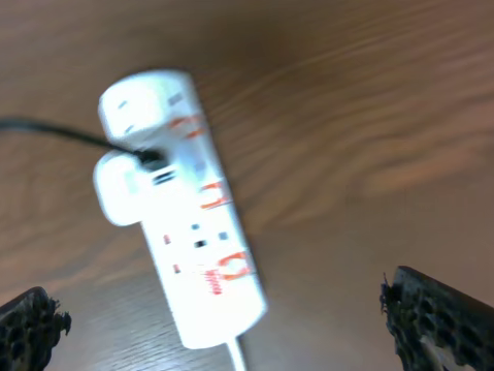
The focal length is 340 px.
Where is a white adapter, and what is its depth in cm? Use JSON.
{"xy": [174, 198], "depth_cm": 22.0}
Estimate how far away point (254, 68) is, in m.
0.283
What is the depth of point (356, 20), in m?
0.284
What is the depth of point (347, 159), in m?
0.274
